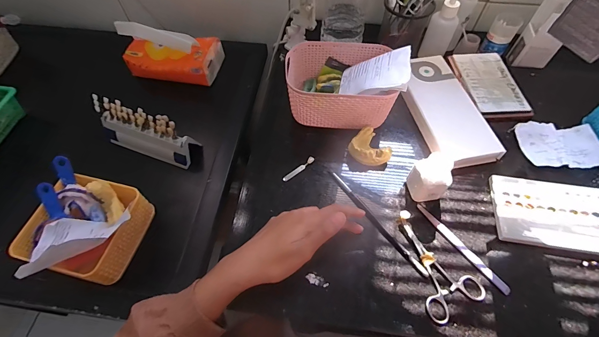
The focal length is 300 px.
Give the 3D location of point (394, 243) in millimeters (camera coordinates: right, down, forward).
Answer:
(123, 97, 394)

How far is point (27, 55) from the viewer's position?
0.799 meters

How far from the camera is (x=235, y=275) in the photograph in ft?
1.050

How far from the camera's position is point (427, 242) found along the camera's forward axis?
40.0 cm

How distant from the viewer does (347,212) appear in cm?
36.6

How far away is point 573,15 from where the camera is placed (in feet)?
0.992

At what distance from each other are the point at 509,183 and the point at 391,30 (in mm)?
341

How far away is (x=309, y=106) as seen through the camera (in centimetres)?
45.1

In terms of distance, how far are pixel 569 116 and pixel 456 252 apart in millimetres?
337

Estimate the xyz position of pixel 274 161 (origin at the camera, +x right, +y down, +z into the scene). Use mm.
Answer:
(-38, -10, 470)

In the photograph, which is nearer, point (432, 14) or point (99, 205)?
point (99, 205)

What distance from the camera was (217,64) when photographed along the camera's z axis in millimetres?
671

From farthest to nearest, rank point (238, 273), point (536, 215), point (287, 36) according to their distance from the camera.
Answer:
1. point (287, 36)
2. point (536, 215)
3. point (238, 273)

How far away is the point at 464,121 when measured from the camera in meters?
0.475

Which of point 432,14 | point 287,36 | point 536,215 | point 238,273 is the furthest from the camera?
point 287,36

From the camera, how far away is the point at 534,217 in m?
0.400

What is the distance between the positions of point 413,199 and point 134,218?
16.02 inches

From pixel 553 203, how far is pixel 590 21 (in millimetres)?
234

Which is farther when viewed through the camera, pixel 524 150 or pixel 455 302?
pixel 524 150

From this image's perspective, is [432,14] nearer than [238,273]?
No

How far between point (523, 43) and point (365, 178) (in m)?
0.425

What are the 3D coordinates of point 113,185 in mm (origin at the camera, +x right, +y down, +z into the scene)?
(-287, 27, 470)

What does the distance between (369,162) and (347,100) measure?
0.097m
